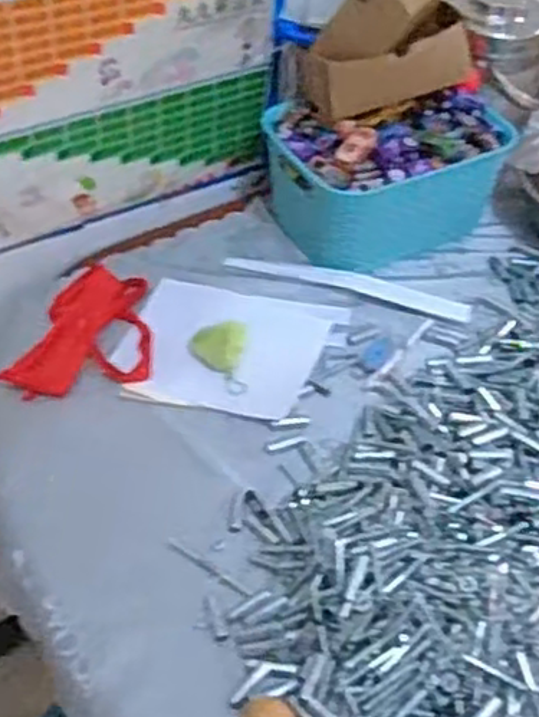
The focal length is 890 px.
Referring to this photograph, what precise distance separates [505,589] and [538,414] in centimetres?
20.8

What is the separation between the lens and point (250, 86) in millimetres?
1086

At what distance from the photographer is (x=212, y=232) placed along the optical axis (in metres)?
1.13

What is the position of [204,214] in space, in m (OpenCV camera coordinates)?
(-0.085, -0.190, 1.165)

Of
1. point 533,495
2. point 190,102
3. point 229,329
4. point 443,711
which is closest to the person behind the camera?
point 443,711

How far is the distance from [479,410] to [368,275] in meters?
0.26

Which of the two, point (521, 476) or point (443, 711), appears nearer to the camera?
point (443, 711)

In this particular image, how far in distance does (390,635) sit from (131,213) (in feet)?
1.98

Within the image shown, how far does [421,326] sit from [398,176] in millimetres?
175

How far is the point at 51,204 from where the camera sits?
101.7 cm

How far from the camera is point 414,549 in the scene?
30.81 inches

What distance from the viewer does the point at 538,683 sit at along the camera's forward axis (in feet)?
2.37

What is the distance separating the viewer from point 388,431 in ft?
2.97

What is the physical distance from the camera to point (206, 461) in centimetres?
88.7

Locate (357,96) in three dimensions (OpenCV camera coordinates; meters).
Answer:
(0.101, -0.301, 0.999)

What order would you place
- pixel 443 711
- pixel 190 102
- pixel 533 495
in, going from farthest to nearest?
pixel 190 102, pixel 533 495, pixel 443 711

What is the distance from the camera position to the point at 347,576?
77.0 cm

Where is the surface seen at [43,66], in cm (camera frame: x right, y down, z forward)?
(-23.0, -29.8, 89.9)

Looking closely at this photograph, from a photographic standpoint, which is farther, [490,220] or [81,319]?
[490,220]

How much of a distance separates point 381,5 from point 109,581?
0.64m

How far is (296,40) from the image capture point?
1008mm

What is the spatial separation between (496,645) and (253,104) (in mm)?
691
